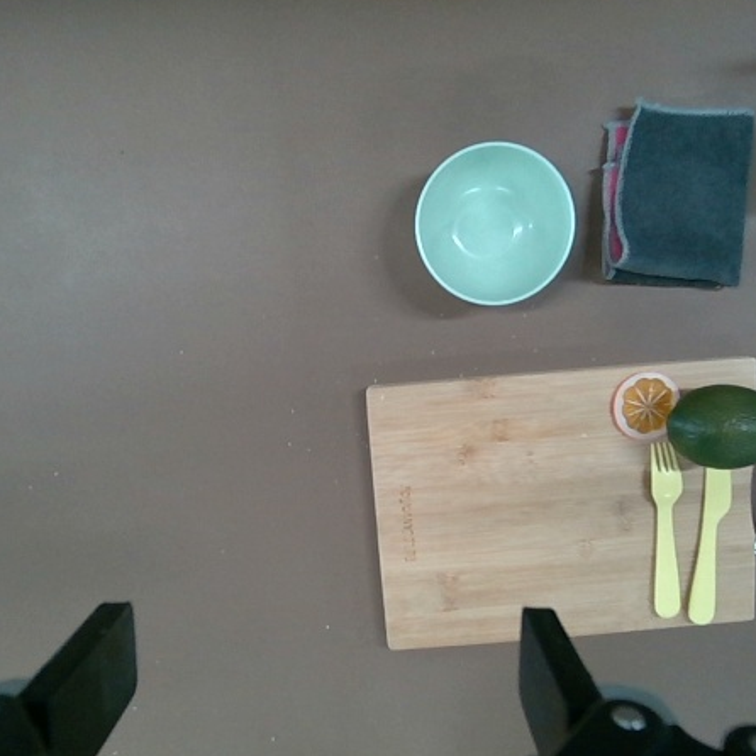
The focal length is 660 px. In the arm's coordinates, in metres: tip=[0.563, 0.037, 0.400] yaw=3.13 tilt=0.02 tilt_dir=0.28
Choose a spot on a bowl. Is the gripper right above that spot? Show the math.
Bowl: pixel (495, 219)
Where the gripper would land: (366, 399)
Offset right in the image ≈ 0.105 m
Offset up in the image ≈ 0.146 m
Image right, in the arm's axes = (cos(yaw), sin(yaw)) = (cos(3.13), sin(3.13)) = (-1.000, 0.012)
Image up, in the arm's axes = (-sin(yaw), cos(yaw)) = (-0.012, -1.000)
Move = offset right × image right + offset up × image up = 0.105 × (-1.000, 0.012) + 0.146 × (-0.012, -1.000) = (-0.107, -0.145) m
Goal = tip + move = (0.563, 0.037) + (-0.107, -0.145) = (0.456, -0.108) m
Distance to move = √((-0.107)² + (-0.145)²) = 0.180 m
Lined up (within 0.02 m)? 0.180 ≥ 0.02, so no
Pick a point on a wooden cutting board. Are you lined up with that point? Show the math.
Wooden cutting board: pixel (514, 500)
Where the gripper would land: (366, 399)
Offset right in the image ≈ 0.125 m
Offset up in the image ≈ -0.089 m
Image right, in the arm's axes = (cos(yaw), sin(yaw)) = (cos(3.13), sin(3.13)) = (-1.000, 0.012)
Image up, in the arm's axes = (-sin(yaw), cos(yaw)) = (-0.012, -1.000)
Move = offset right × image right + offset up × image up = 0.125 × (-1.000, 0.012) + (-0.089) × (-0.012, -1.000) = (-0.124, 0.090) m
Goal = tip + move = (0.563, 0.037) + (-0.124, 0.090) = (0.439, 0.127) m
Distance to move = √((-0.124)² + 0.090²) = 0.153 m
Lined up (within 0.02 m)? 0.153 ≥ 0.02, so no
